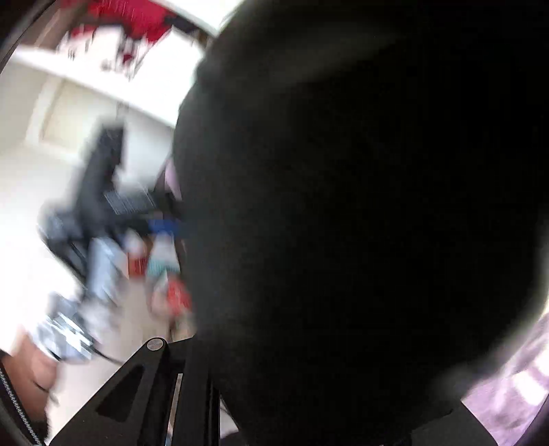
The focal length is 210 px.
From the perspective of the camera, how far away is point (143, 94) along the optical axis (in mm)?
945

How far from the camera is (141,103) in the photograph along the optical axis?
0.991m
